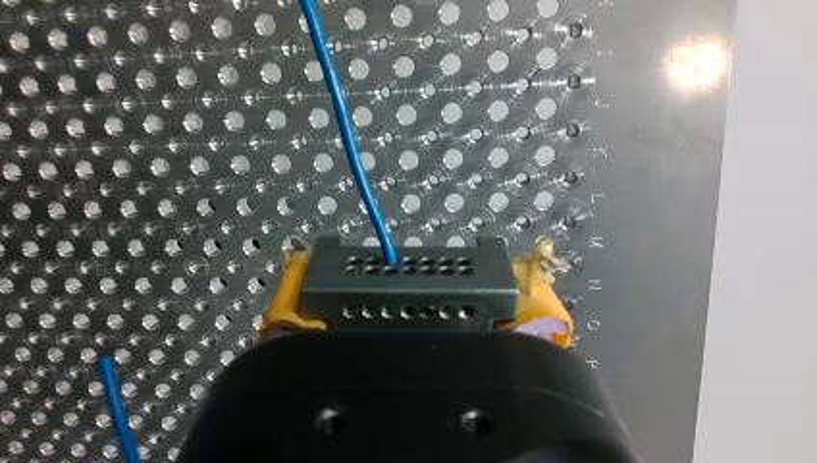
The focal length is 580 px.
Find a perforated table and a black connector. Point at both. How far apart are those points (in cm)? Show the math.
Perforated table: at (145, 145), depth: about 27.8 cm
Black connector: at (403, 276), depth: about 12.5 cm
Difference in the image plane: about 13.5 cm
Depth difference = 27.8 - 12.5 = 15.3 cm
Straight-line distance = sqrt(difference in the image plane^2 + depth difference^2) = sqrt(13.5^2 + 15.3^2) = 20.4 cm
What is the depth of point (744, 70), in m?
0.242
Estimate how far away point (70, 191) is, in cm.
29.2
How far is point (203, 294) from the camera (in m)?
0.295
